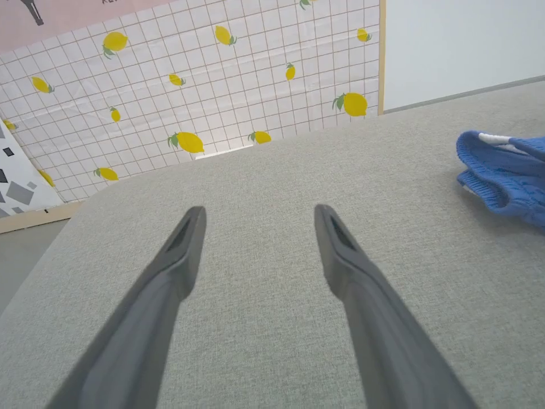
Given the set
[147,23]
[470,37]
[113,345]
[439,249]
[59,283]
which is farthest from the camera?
[470,37]

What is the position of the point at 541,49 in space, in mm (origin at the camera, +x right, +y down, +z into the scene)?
(1104, -636, 1136)

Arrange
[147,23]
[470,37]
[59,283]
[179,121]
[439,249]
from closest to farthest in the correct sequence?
[439,249] → [59,283] → [147,23] → [179,121] → [470,37]

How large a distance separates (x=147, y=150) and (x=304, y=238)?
870 millimetres

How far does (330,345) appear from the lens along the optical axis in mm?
198

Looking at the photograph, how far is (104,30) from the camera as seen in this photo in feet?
2.37

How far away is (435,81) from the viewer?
1152mm

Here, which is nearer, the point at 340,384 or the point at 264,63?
the point at 340,384

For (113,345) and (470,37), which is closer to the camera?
(113,345)

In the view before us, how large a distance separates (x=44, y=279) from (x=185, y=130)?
71.9cm

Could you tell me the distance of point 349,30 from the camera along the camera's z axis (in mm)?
830

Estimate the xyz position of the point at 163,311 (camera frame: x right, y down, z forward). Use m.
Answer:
(-0.027, 0.027, 0.068)

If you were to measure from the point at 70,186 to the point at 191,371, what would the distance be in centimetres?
109.5

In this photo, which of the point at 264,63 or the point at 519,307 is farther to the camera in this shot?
the point at 264,63

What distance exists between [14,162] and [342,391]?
4.113 feet

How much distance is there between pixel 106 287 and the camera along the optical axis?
27.2cm

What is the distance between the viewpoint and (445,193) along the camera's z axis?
0.29 metres

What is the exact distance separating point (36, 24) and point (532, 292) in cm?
113.4

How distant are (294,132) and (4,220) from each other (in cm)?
126.0

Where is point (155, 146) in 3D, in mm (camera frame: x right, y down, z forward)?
(-420, -211, 954)

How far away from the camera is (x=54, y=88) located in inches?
31.05

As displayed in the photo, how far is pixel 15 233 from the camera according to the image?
108.3 centimetres

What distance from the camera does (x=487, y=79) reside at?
46.41 inches
